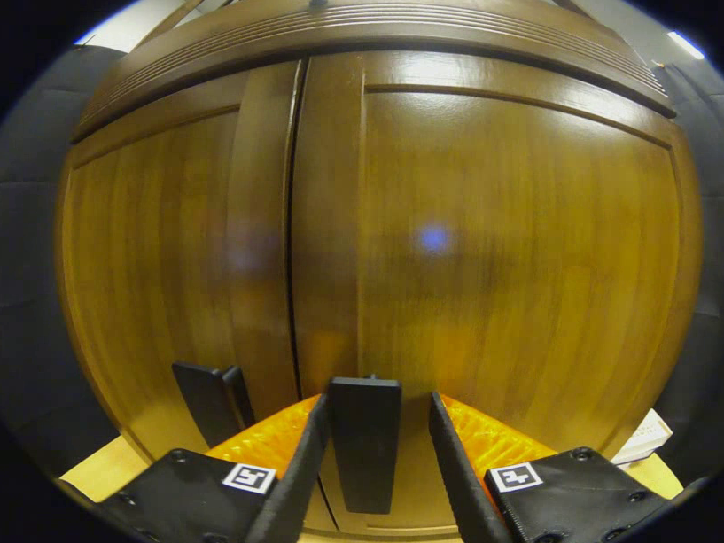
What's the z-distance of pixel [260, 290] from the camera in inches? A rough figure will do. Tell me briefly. Somewhere near 5 inches.
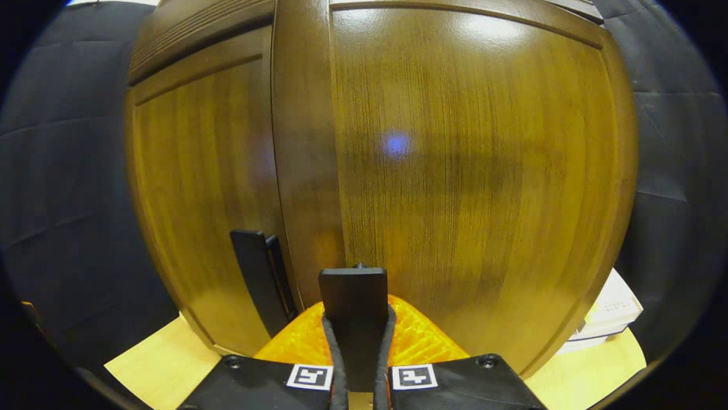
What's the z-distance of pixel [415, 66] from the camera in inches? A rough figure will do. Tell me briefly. Somewhere near 4 inches.
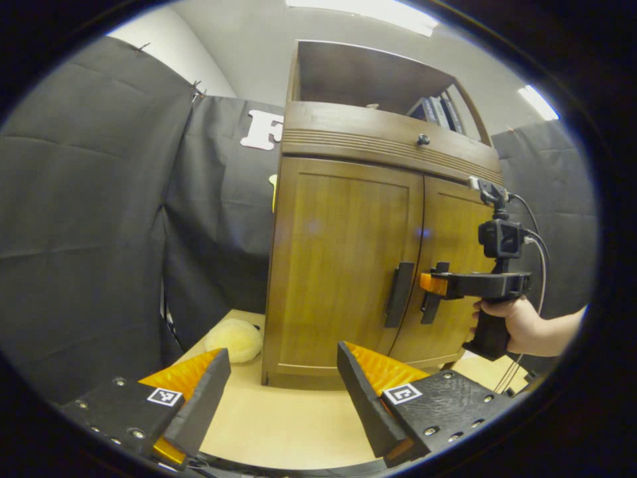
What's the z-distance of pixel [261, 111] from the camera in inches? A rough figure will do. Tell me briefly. Somewhere near 43 inches.
